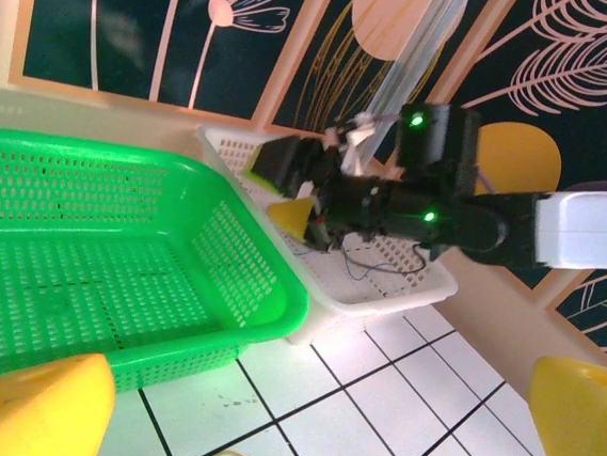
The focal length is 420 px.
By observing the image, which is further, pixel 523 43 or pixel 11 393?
pixel 523 43

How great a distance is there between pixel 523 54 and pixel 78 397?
29.90 inches

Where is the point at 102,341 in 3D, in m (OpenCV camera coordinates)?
(-0.173, 0.098, 0.368)

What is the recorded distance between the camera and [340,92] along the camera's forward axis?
74.4 centimetres

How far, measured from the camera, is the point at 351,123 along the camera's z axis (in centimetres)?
44.8

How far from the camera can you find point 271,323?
34.8 centimetres

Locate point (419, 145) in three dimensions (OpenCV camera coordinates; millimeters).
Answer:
(100, -71, 361)

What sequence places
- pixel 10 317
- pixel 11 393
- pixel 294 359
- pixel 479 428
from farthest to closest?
pixel 479 428
pixel 294 359
pixel 10 317
pixel 11 393

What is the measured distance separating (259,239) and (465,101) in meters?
0.489

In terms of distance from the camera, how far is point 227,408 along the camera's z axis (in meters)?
0.377

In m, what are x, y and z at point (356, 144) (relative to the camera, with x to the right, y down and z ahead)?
(0.056, -0.087, 0.441)

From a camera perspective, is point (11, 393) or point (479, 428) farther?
point (479, 428)

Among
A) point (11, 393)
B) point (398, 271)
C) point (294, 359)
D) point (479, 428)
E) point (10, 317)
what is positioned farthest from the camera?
point (398, 271)

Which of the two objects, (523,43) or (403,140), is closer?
(403,140)

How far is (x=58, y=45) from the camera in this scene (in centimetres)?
44.6

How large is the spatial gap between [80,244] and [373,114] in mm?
579

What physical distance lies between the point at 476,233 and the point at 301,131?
0.477 m

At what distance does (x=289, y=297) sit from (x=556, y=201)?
0.233 m

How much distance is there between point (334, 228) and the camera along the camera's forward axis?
41.7 centimetres

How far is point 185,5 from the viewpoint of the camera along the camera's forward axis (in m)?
0.494

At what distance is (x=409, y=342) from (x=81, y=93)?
52.2 centimetres

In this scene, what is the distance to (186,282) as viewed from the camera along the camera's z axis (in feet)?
1.548

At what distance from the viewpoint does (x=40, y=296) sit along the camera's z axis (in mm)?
374
